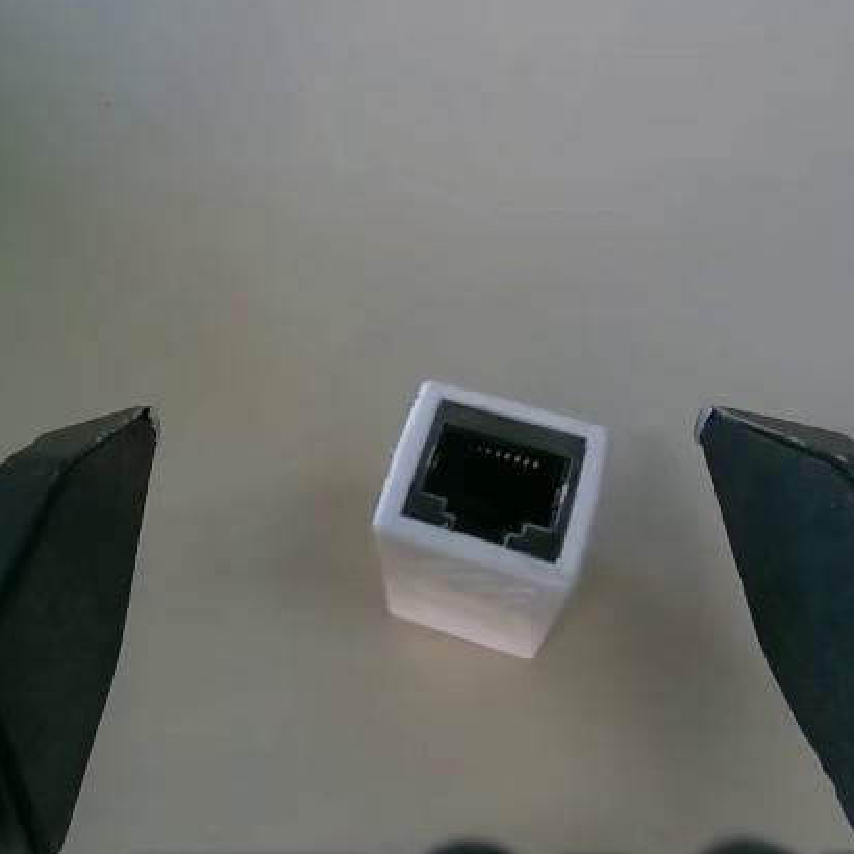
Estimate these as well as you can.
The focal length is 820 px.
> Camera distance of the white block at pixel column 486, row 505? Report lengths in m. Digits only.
0.093
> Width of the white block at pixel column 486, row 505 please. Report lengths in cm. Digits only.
2.2
